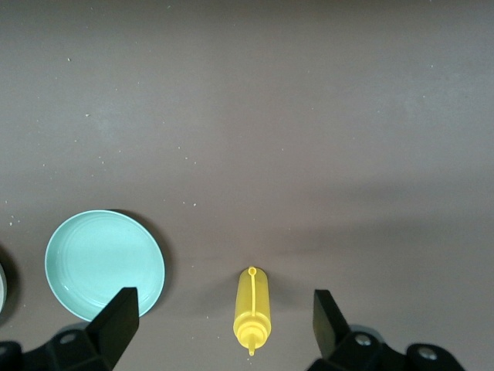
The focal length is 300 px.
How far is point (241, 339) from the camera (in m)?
0.366
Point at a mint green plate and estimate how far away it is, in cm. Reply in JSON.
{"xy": [102, 253], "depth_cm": 50.3}
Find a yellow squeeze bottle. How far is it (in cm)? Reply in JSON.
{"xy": [252, 316], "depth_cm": 38.0}
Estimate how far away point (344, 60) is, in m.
0.456
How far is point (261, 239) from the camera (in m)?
0.500
